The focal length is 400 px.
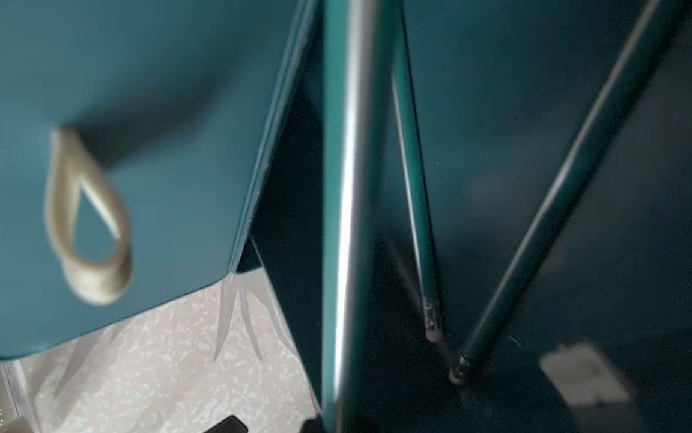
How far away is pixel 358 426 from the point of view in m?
0.088

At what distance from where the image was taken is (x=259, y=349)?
0.644 m

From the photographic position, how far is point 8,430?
206 mm

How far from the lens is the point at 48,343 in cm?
12.6

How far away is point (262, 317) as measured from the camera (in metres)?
0.642

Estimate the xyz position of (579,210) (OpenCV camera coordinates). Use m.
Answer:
(0.058, -0.002, 0.101)

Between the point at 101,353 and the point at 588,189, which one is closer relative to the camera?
the point at 588,189

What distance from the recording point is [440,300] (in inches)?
6.65

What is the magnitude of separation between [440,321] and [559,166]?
0.089 meters

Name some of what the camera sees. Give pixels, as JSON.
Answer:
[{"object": "teal pencil", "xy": [353, 153]}]

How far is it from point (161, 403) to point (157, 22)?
2.092 ft

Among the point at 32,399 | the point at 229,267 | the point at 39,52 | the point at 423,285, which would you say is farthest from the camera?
the point at 32,399

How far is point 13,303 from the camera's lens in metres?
0.096

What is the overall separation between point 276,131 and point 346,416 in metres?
0.058

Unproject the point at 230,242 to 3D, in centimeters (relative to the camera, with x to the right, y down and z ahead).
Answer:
(-3.6, 0.7, 12.5)

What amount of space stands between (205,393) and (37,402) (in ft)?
0.675

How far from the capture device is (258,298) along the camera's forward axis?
0.638m

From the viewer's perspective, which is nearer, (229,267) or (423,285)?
(229,267)
